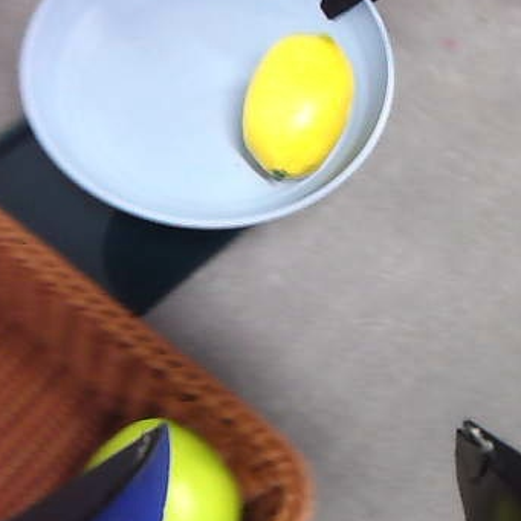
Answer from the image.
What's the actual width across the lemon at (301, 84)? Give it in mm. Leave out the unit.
64
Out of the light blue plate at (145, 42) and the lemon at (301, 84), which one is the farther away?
light blue plate
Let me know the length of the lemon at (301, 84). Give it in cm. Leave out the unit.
9.7
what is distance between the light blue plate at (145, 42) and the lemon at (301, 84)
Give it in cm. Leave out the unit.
14.2
